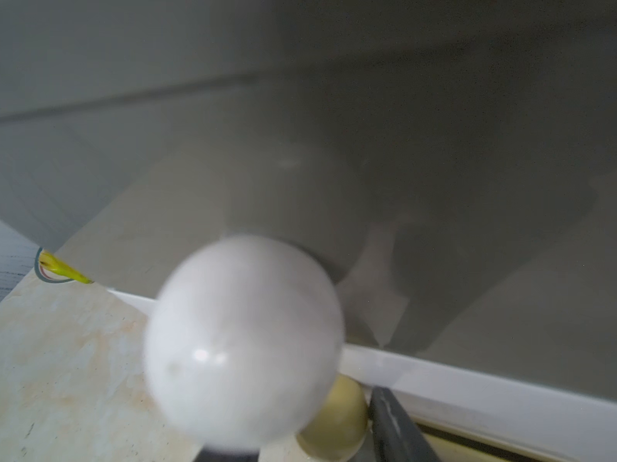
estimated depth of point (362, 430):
8.1 cm.
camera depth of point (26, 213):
7.5 cm.
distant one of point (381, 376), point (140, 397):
Point (140, 397).
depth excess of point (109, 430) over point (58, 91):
17.3 cm.
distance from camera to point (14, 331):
32.3 cm.
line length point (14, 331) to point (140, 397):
23.4 cm.
